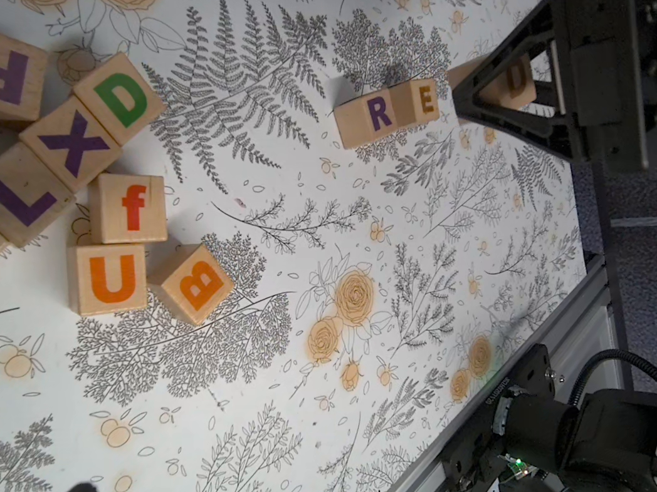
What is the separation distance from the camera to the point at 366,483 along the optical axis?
12.98 inches

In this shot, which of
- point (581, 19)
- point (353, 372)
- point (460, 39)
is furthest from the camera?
point (460, 39)

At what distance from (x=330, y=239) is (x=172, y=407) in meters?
0.15

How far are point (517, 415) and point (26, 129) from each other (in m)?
0.45

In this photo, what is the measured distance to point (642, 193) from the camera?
576 millimetres

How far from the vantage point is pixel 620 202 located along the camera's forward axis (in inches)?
23.46

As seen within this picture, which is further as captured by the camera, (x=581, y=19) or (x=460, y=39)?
(x=460, y=39)

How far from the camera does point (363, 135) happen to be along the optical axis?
0.982 feet

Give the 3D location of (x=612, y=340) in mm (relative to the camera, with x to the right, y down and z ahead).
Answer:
(418, 133, 653)

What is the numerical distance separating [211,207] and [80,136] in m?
0.08

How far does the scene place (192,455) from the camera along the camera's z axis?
239 millimetres

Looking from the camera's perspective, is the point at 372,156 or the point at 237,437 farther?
the point at 372,156

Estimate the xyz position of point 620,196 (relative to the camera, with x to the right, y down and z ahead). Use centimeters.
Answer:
(38.7, -6.1, 59.3)

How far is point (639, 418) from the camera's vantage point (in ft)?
1.19

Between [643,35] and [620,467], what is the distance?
329 mm

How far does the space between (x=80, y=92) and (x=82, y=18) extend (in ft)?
0.17

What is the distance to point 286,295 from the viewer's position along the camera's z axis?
0.28 m

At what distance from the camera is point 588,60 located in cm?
15.3

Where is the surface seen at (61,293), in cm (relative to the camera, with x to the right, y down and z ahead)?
(-13.1, 2.2, 19.8)

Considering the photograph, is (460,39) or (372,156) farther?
(460,39)

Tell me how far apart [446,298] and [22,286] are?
1.075 feet

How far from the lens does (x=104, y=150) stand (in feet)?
0.61

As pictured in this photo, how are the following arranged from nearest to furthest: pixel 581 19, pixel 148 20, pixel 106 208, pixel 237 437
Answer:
pixel 581 19 → pixel 106 208 → pixel 148 20 → pixel 237 437
